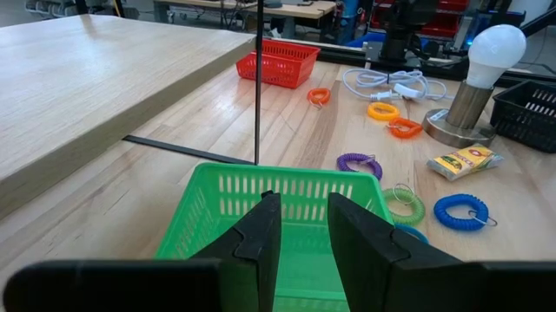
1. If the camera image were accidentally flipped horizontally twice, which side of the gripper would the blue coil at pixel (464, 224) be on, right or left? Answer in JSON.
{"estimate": "right"}
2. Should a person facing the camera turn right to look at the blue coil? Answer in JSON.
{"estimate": "no"}
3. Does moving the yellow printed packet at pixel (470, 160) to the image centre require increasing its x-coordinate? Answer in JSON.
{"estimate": "no"}
